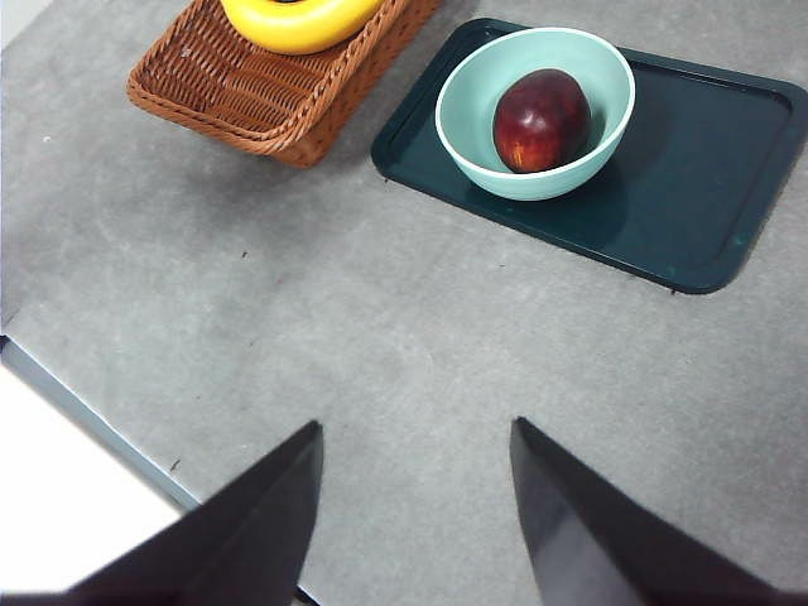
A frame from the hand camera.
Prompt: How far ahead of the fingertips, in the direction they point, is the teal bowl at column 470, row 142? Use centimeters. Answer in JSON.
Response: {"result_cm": 29.7}

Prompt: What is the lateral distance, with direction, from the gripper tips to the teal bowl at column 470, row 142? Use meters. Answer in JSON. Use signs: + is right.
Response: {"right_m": 0.038}

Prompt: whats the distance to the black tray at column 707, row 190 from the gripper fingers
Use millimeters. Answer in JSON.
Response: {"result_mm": 311}

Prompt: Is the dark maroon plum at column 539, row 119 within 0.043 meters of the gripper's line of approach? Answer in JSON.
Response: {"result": false}

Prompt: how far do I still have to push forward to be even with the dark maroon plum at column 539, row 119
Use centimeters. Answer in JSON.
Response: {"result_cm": 25.8}

